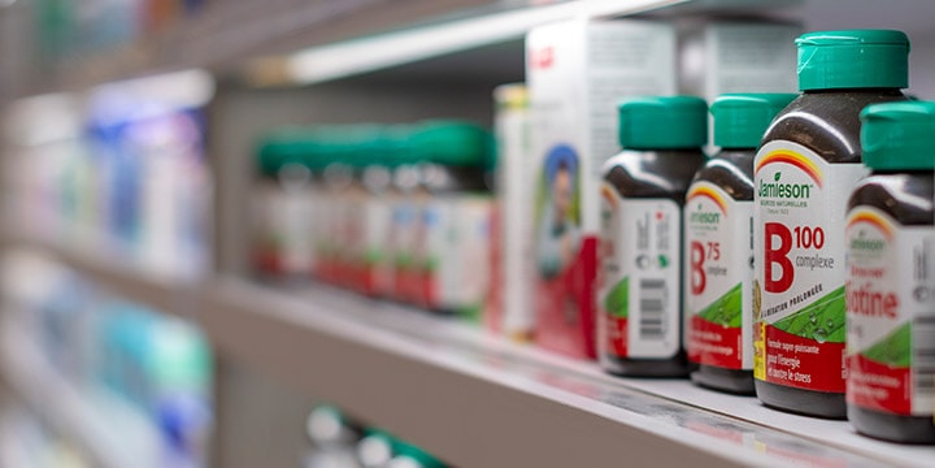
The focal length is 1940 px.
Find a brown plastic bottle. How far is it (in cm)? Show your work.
Pixel: (813, 215)
Endpoints: (785, 410), (844, 33)
Size in the image = sqrt((844 - 785)**2 + (410 - 33)**2) = 382 px
Actual size ~ 13.6 cm
Distance = focal length * actual size / size in the image = 1940 * 13.6 / 382 = 69.1 cm
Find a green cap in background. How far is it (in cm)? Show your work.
Pixel: (853, 60)
Endpoints: (799, 61), (908, 57)
Size in the image = sqrt((908 - 799)**2 + (61 - 57)**2) = 109 px
Actual size ~ 3.8 cm
Distance = focal length * actual size / size in the image = 1940 * 3.8 / 109 = 67.6 cm
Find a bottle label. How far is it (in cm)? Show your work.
Pixel: (800, 265)
Endpoints: (795, 143), (800, 388)
Size in the image = sqrt((800 - 795)**2 + (388 - 143)**2) = 245 px
Actual size ~ 8.7 cm
Distance = focal length * actual size / size in the image = 1940 * 8.7 / 245 = 68.9 cm
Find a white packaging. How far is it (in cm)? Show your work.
Pixel: (581, 152)
Endpoints: (549, 347), (601, 22)
Size in the image = sqrt((601 - 549)**2 + (347 - 22)**2) = 329 px
Actual size ~ 15.0 cm
Distance = focal length * actual size / size in the image = 1940 * 15.0 / 329 = 88.4 cm
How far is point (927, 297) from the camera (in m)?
0.628
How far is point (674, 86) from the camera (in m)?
0.873
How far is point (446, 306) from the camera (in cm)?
108.2
